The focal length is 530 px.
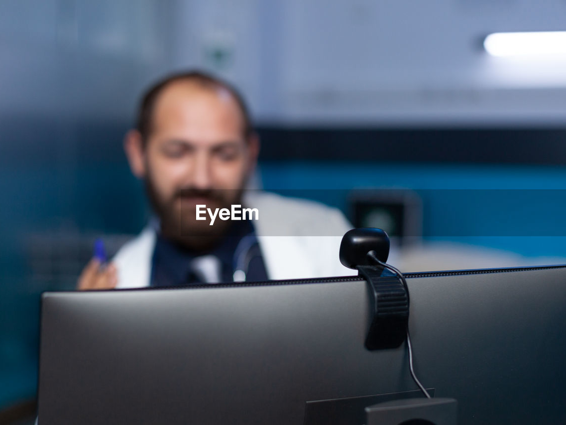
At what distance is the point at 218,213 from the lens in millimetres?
980

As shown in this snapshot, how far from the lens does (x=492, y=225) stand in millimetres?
2711

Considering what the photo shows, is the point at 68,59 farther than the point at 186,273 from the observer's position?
Yes

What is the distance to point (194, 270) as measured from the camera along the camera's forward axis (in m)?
1.33

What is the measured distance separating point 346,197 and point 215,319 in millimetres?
2492

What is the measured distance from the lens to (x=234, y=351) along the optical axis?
0.55m

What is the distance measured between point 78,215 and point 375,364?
2406mm

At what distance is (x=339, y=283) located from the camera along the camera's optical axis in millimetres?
571

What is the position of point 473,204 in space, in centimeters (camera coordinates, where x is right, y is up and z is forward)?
(101, 4, 282)

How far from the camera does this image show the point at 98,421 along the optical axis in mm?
524

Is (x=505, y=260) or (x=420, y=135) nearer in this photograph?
(x=505, y=260)

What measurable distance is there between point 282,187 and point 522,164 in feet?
4.13

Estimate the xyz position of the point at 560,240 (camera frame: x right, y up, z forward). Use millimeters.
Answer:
(1332, -134, 2560)

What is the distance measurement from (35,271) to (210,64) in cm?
149

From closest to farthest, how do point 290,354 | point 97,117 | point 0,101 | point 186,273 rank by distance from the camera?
point 290,354 → point 186,273 → point 0,101 → point 97,117

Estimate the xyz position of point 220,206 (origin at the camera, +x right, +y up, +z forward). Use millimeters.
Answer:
(-112, 11, 945)

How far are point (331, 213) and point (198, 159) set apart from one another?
322 millimetres

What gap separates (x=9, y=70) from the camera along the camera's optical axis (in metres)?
2.33

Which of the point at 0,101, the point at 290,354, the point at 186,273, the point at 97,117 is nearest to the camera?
the point at 290,354

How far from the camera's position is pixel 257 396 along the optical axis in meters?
0.55

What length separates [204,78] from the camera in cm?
137

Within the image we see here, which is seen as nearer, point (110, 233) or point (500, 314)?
point (500, 314)

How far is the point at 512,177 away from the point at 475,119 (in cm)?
35
